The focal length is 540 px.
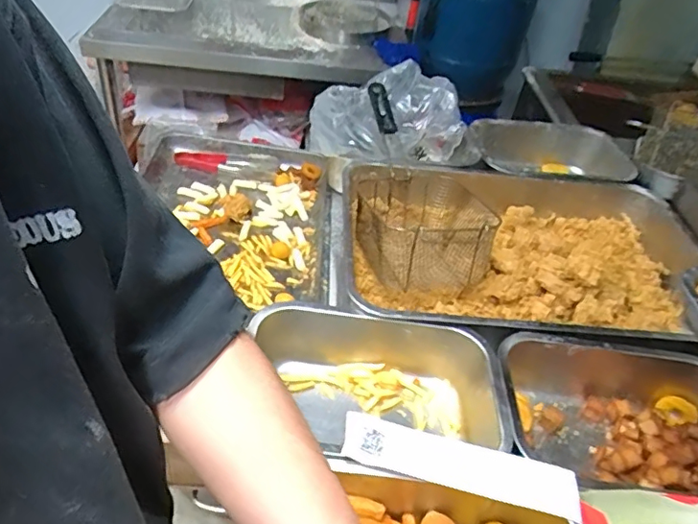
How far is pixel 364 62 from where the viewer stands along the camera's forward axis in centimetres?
168.3

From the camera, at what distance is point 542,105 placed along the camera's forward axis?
5.077 feet

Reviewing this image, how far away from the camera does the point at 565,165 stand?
3.911 ft

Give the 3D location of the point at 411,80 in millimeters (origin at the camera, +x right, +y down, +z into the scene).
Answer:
(124, -361, 1088)

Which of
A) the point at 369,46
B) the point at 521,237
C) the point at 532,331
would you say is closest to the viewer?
the point at 532,331

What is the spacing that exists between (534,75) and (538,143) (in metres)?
0.59

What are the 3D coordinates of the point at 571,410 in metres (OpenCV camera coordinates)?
(0.306, 0.204, 0.770)

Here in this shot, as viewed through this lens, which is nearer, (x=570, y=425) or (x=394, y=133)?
(x=570, y=425)

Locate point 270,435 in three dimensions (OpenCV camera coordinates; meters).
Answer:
(-0.045, 0.100, 0.311)

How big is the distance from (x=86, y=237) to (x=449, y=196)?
0.79m

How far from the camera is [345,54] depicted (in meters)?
1.78

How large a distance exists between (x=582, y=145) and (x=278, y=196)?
2.097 ft

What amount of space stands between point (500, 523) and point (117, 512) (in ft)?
1.47

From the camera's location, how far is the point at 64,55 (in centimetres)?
27.2

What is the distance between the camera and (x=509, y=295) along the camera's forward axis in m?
0.88

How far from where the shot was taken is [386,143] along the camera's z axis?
1025 mm

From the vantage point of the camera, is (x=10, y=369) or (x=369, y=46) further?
(x=369, y=46)

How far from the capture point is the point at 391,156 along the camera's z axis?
3.403 ft

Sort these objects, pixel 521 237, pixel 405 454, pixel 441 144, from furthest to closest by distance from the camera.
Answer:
pixel 441 144
pixel 521 237
pixel 405 454

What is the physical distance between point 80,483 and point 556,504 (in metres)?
0.47

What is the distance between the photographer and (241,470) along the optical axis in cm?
30.1

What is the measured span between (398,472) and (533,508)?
0.13 m
